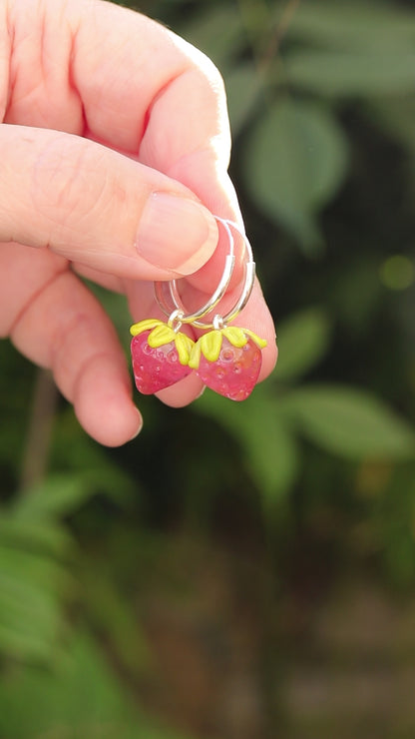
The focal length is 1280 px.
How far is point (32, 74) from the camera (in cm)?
25.5
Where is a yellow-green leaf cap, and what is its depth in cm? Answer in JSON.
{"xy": [215, 343], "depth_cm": 22.3}
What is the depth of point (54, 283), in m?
0.273
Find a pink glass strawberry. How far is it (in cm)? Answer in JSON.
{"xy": [228, 361], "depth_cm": 22.3}
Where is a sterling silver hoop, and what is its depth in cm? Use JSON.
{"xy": [218, 293], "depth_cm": 22.7}
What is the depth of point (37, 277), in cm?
27.2
